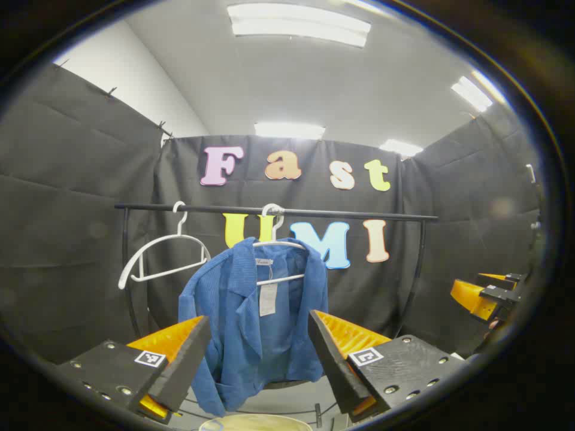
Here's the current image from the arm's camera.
Depth-wise, the spot at pixel [333, 228] or the blue jacket located at [250, 317]: which comes first?
A: the blue jacket located at [250, 317]
B: the spot at pixel [333, 228]
A
Tell me how far into the scene the spot at pixel [364, 178] sits, measured from the camera.
A: 1118 mm
B: 11572 mm
C: 2437 mm
D: 5310 mm
A
If I'm looking through this camera, how far away is the black rail located at [354, 214]?
A: 324 mm
B: 636 mm
C: 454 mm
C
